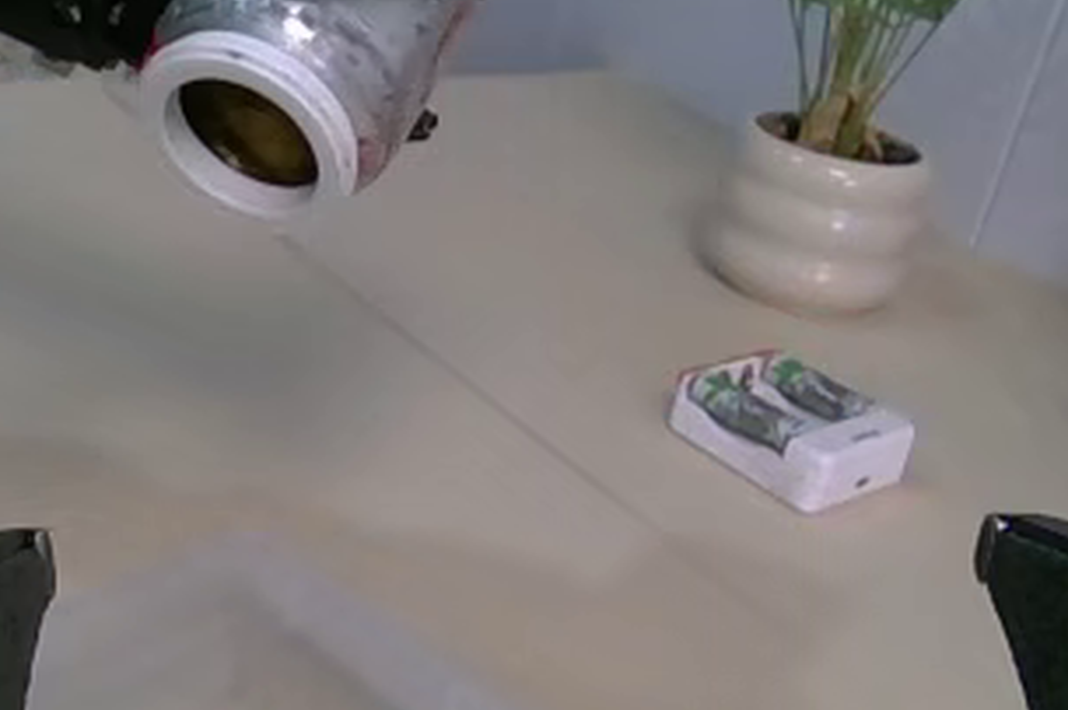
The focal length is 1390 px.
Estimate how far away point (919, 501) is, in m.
0.527
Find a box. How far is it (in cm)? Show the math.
Pixel: (775, 421)
Edges: (685, 374), (892, 485)
Span in pixels = √((892 − 685)² + (485 − 374)²) = 235 px
Physical span ≈ 8.8 cm
Distance from the camera = focal length × physical span / span in pixels = 1390 × 8.8 / 235 = 52.1 cm
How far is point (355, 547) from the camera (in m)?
0.436
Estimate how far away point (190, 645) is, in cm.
37.3
